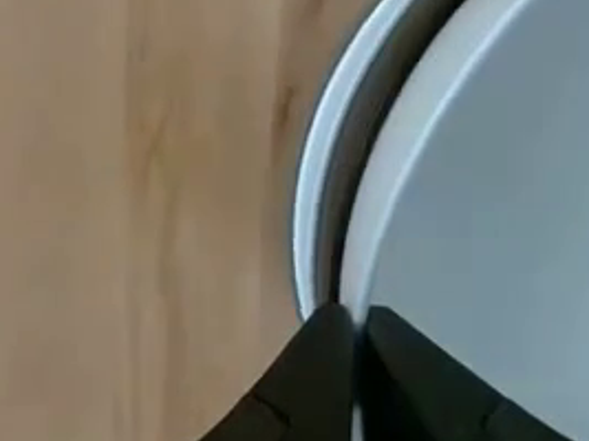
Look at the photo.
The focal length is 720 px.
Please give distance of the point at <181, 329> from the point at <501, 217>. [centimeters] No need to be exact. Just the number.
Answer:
13
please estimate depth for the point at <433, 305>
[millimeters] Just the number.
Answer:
118
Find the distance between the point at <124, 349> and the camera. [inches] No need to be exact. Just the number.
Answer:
9
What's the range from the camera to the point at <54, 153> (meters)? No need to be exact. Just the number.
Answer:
0.21
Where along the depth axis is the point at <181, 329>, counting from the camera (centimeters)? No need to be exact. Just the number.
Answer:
22
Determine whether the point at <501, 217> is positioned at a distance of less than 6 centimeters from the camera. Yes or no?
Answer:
No
